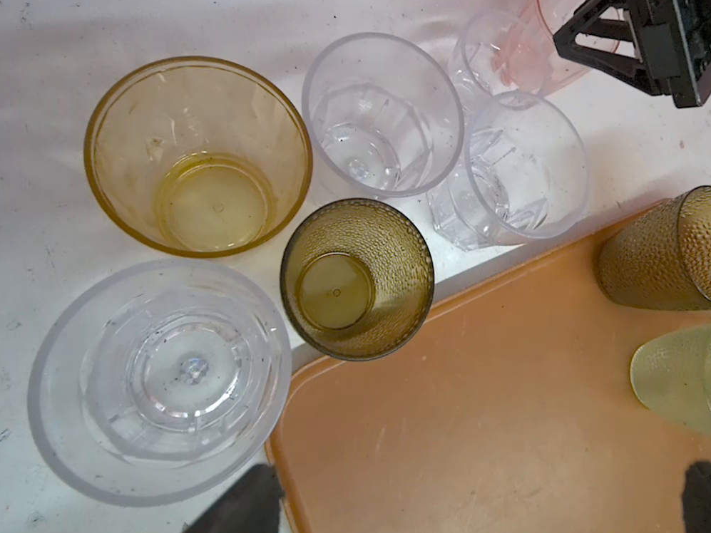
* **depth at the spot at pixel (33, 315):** 28.5 centimeters
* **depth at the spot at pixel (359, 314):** 31.1 centimeters
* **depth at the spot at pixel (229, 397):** 29.3 centimeters
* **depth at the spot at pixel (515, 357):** 32.8 centimeters
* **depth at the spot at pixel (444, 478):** 30.7 centimeters
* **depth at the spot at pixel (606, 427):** 33.3 centimeters
